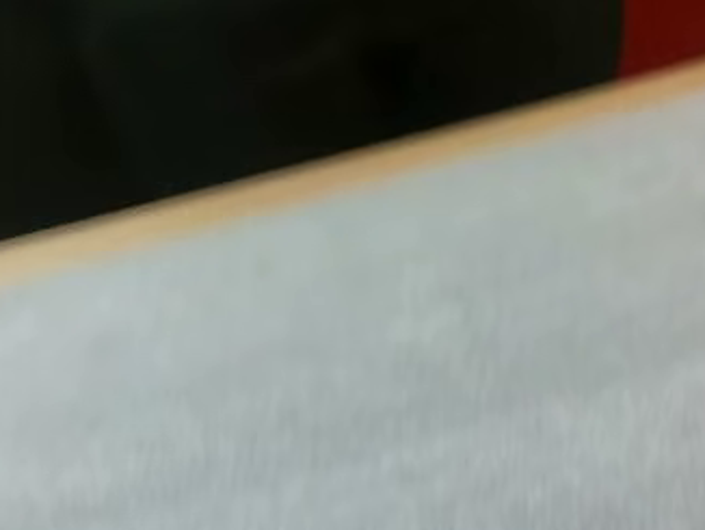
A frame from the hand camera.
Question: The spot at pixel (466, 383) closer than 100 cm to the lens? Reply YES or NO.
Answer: YES

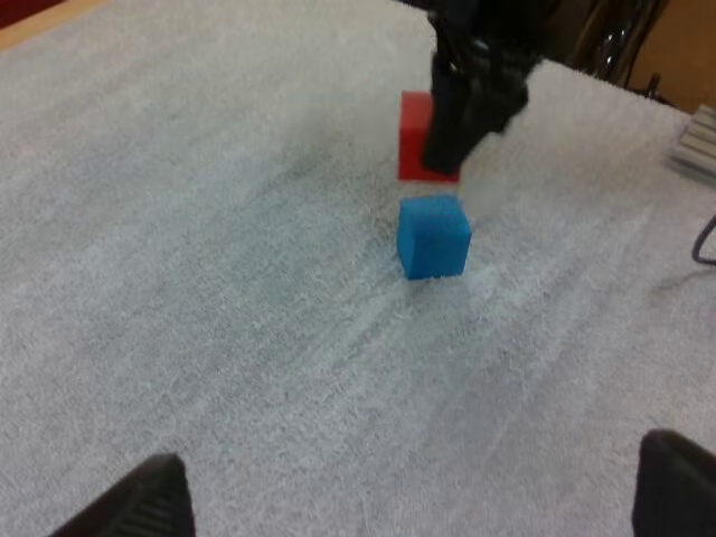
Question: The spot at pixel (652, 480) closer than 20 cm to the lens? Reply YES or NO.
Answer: YES

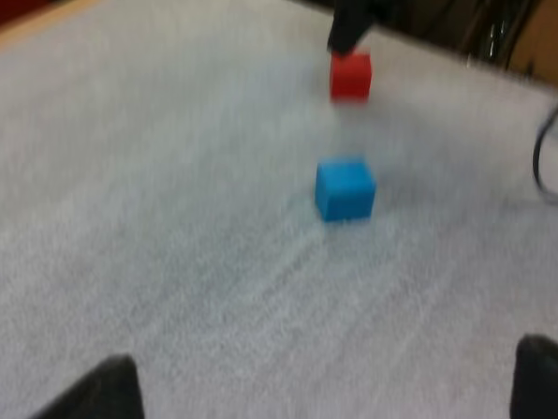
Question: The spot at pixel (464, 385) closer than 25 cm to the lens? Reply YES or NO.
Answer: NO

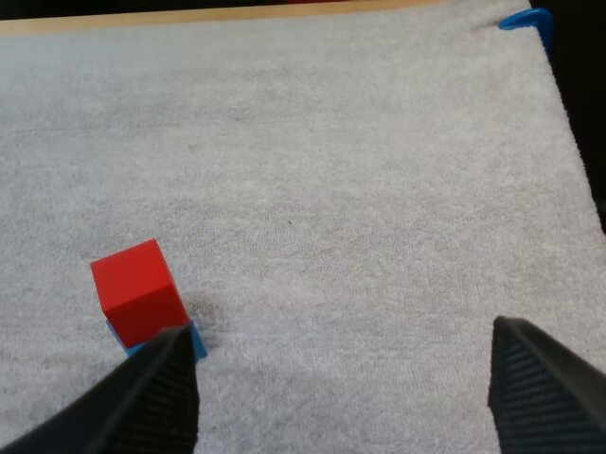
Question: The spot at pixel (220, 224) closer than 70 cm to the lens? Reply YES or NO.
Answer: YES

